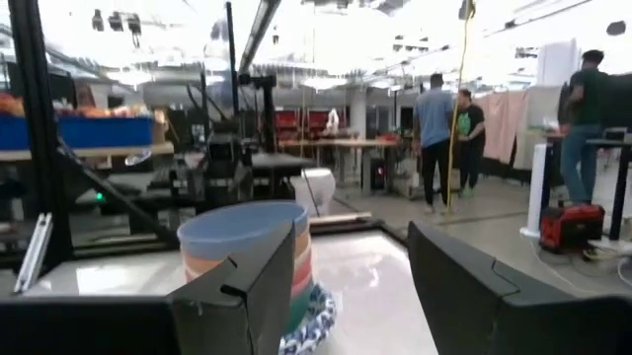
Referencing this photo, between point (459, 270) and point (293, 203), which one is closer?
point (459, 270)

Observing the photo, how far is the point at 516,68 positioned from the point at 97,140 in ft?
17.336

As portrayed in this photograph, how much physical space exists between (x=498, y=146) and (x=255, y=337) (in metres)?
5.276

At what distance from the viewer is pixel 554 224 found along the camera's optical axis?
2.619m

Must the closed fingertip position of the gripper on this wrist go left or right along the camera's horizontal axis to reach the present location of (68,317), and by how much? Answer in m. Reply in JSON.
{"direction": "left", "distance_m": 0.037}

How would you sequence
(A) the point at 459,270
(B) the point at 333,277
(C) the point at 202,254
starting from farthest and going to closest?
(B) the point at 333,277, (C) the point at 202,254, (A) the point at 459,270

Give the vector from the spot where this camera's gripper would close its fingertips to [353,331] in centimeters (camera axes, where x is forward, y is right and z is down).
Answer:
(34.1, 3.7, 20.1)

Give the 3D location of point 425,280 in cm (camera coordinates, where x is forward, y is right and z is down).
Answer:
(8.8, 3.0, 2.9)

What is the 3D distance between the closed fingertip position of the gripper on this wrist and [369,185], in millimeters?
4844

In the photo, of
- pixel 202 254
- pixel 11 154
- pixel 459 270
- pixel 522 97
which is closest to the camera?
pixel 459 270

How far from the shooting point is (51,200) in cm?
65.0

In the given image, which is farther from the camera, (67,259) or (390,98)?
(390,98)

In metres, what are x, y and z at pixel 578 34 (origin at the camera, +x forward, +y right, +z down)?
(3.841, 3.170, -1.769)

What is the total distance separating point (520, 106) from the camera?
424.2cm

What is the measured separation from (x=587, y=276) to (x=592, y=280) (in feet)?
0.159

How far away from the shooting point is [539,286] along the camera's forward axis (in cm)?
6.1

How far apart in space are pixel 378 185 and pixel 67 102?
12.631ft

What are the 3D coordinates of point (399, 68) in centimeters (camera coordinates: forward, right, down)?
(531.9, 134.5, -184.6)

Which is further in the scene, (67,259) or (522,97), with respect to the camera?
(522,97)

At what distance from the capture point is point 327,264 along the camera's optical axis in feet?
2.222

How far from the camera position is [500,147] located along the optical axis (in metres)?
4.579

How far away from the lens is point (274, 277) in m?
0.076

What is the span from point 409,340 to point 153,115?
254.0cm

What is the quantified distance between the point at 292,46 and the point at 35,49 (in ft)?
14.888

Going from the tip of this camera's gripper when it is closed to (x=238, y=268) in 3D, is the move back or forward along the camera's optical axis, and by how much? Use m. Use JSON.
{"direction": "back", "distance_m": 0.040}

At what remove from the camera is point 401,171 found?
4.814 m

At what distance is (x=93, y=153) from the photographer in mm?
2193
